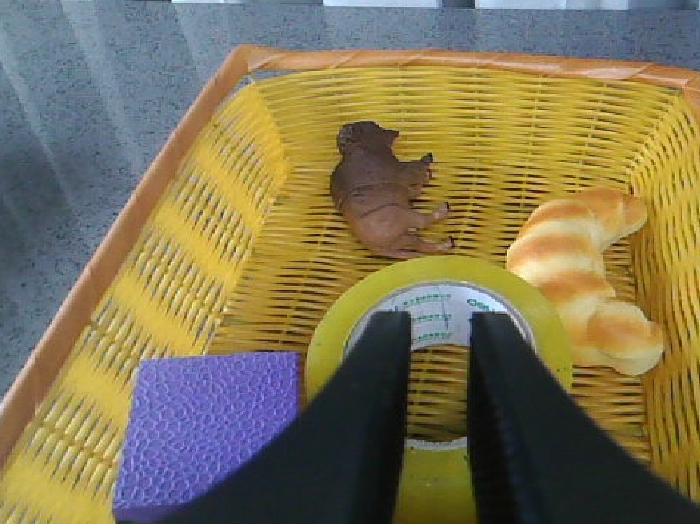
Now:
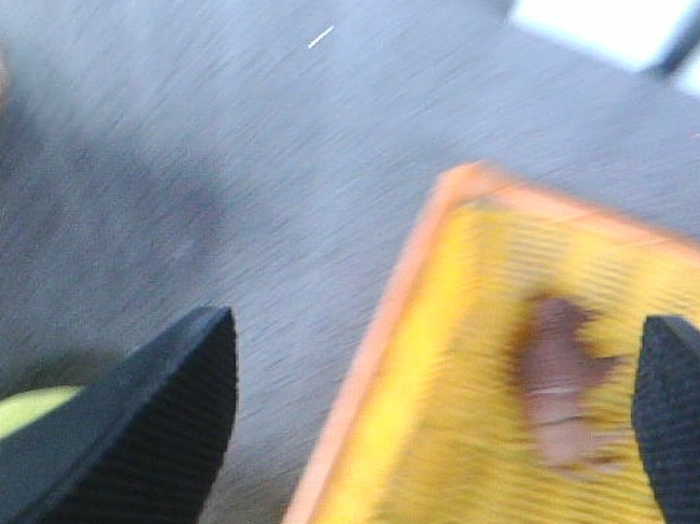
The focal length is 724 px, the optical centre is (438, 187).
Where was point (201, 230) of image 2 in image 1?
[59, 195]
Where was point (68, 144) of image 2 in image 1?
out of view
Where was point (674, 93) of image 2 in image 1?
[470, 13]
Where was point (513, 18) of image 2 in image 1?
[326, 5]
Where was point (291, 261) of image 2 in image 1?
hidden
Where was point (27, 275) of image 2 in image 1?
out of view
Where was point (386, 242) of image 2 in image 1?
hidden
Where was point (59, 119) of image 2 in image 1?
out of view
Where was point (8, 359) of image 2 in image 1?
out of view
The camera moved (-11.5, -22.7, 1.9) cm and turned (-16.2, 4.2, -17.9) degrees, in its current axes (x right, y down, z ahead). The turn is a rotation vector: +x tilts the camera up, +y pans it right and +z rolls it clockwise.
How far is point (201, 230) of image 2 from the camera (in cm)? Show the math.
In image 1: (59, 195)
Lens distortion: small
Corrected for the turn = (59, 195) rotated by (16.2, -4.2, 17.9) degrees = (14, -157)
Disparity in y = -157 − 230 = -387 px
Pixels from centre = -157 − 187 = -344 px
Depth = (focal length × move down − pixels from centre × move ahead) / disparity = (724 × (-22.7) − (-344) × 1.9) / (-387) = (-16434.8 − (-653.6)) / (-387) = -15781.2 / (-387) = 40.8 cm
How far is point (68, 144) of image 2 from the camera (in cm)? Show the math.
In image 1: out of view, so can't triangulate
Depth ≈ 41.1 cm
